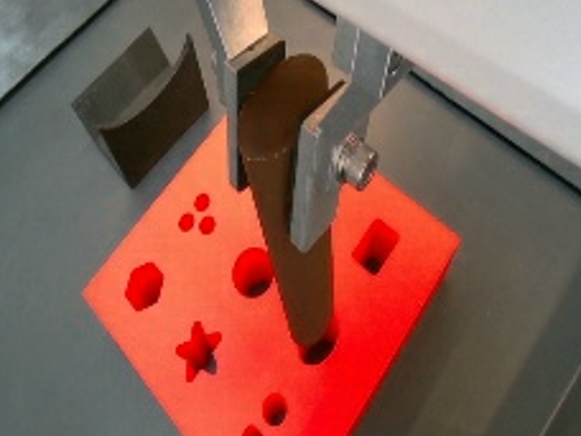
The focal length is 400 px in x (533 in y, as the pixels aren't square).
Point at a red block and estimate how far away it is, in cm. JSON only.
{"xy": [192, 297], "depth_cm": 33.4}
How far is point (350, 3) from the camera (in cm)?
7.5
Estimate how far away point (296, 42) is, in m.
0.485
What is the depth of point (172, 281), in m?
0.342
